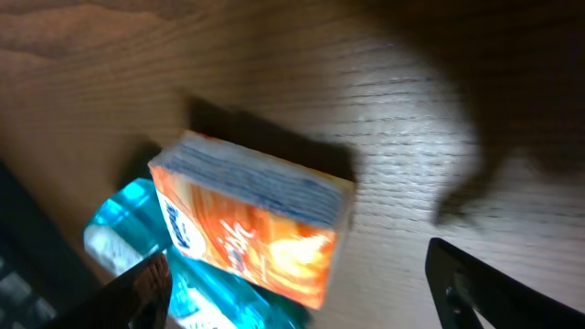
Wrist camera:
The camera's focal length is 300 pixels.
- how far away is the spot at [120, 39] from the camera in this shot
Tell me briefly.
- Somewhere near 117 mm.
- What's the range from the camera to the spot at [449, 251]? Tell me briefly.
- It's 82 mm away.
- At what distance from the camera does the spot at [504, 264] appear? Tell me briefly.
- It's 98 mm away.
